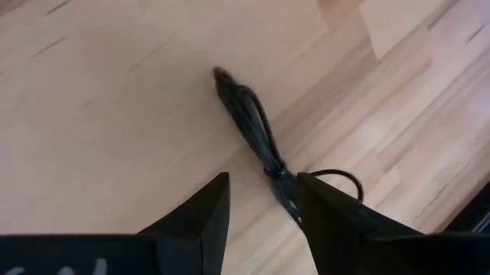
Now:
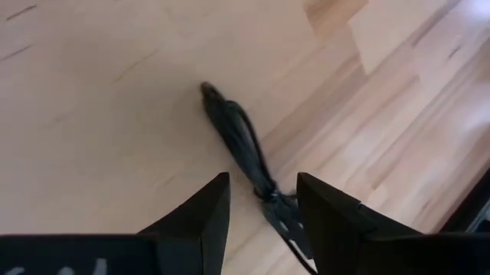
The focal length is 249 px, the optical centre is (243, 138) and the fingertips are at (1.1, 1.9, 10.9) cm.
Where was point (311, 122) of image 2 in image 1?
[322, 104]
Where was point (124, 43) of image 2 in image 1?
[142, 33]
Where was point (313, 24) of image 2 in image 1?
[323, 9]
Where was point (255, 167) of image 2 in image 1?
[265, 147]
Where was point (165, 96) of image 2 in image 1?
[180, 81]
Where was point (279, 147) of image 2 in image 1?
[290, 128]
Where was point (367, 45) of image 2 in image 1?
[379, 29]
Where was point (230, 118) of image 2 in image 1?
[241, 102]
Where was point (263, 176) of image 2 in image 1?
[273, 157]
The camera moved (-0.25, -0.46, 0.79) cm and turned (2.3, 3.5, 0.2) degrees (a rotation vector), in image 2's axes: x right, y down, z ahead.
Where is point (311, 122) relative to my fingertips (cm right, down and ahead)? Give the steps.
In image 1: (322, 104)
Lens distortion: small
Corrected for the turn = (322, 104) rotated by (-2.3, -3.5, -0.2) degrees = (305, 114)
Parallax in y = 114 - 122 = -8 px, too small to triangulate
Depth ~ 16.1 cm
Right of the camera = (x - centre x) * depth / focal length = (311 - 243) * 16.1 / 249 = 4.4 cm
Down from the camera = (y - centre y) * depth / focal length = (122 - 138) * 16.1 / 249 = -1.0 cm
Offset = (right, down, depth) - fingertips = (4.4, -1.0, 16.1) - (1.1, 1.9, 10.9) = (3.3, -2.9, 5.2) cm
Would closing now pinch that exact spot? no
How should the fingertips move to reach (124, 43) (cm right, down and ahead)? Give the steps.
In image 1: (142, 33)
Lens distortion: small
Corrected for the turn = (142, 33) rotated by (-2.3, -3.5, -0.2) degrees = (125, 42)
Parallax in x = 125 - 124 = 1 px, too small to triangulate
Depth ~ 10.2 cm
Right of the camera = (x - centre x) * depth / focal length = (124 - 243) * 10.2 / 249 = -4.9 cm
Down from the camera = (y - centre y) * depth / focal length = (43 - 138) * 10.2 / 249 = -3.9 cm
Offset = (right, down, depth) - fingertips = (-4.9, -3.9, 10.2) - (1.1, 1.9, 10.9) = (-6.0, -5.8, -0.7) cm
Would closing now pinch that exact spot? no
